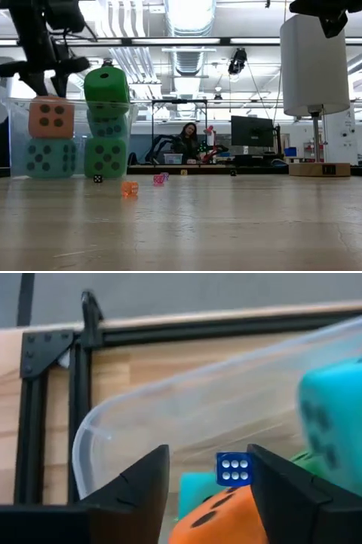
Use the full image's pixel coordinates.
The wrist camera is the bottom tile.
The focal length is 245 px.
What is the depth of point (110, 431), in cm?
28.9
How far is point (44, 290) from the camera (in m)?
1.32
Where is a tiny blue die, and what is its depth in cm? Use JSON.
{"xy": [234, 469], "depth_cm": 10.1}
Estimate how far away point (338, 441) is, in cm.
14.5
